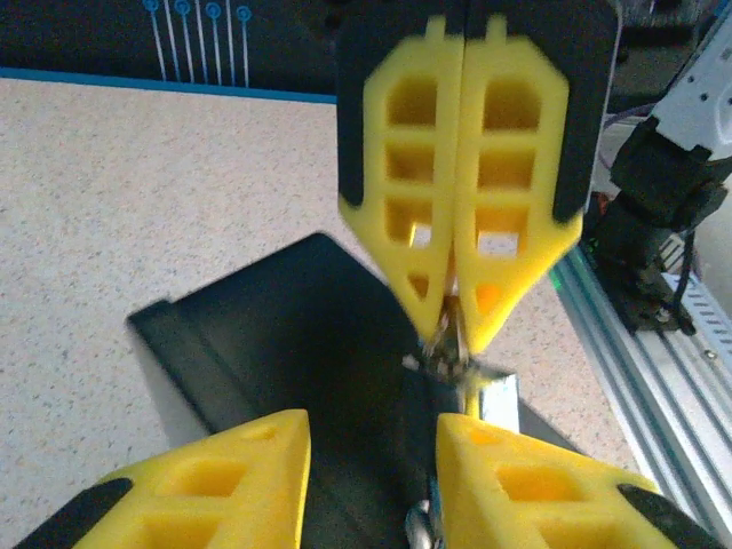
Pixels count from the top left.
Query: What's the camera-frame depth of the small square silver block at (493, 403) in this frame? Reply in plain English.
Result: The small square silver block at (493, 403) is at a depth of 9.8 centimeters.
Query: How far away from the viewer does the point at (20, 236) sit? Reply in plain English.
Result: Along the camera's viewing axis, the point at (20, 236) is 38.6 centimeters out.
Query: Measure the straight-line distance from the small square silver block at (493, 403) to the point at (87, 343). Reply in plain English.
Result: In the real scene, the small square silver block at (493, 403) and the point at (87, 343) are separated by 33.0 centimeters, point to point.
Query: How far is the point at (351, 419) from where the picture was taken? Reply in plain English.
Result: The point at (351, 419) lies at roughly 13.4 centimeters from the camera.
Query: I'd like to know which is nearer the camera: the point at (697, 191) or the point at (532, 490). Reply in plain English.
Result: The point at (697, 191) and the point at (532, 490) differ in depth, and the closer of them is the point at (532, 490).
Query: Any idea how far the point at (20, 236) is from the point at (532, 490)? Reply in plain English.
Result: The distance from the point at (20, 236) to the point at (532, 490) is 46.1 centimeters.
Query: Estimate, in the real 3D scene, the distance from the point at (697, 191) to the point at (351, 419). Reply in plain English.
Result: A string stretched from the point at (697, 191) to the point at (351, 419) would measure 38.4 centimeters.
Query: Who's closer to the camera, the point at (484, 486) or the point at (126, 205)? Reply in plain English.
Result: Of the point at (484, 486) and the point at (126, 205), the lower depth value goes to the point at (484, 486).
